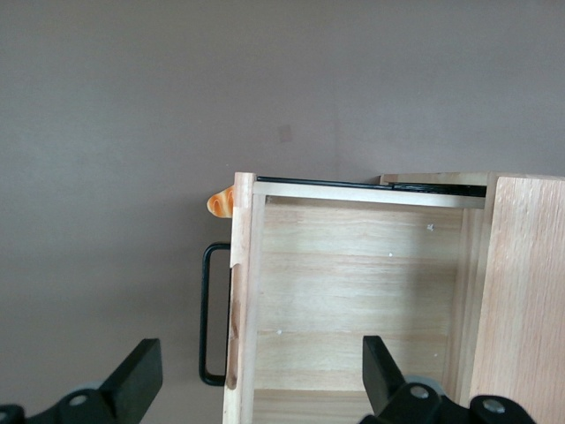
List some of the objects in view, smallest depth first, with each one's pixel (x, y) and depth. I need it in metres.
wooden drawer cabinet: [466, 294], 0.364 m
orange bread roll: [221, 204], 0.598 m

